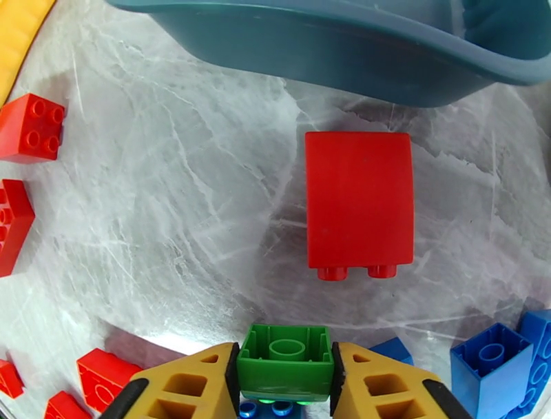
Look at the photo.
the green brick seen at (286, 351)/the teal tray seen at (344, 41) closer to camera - The teal tray.
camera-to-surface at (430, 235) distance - 4 inches.
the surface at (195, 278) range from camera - 5 inches.
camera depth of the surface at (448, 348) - 4 inches.
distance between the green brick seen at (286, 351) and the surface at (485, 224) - 4 inches.
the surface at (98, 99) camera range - 5 inches.
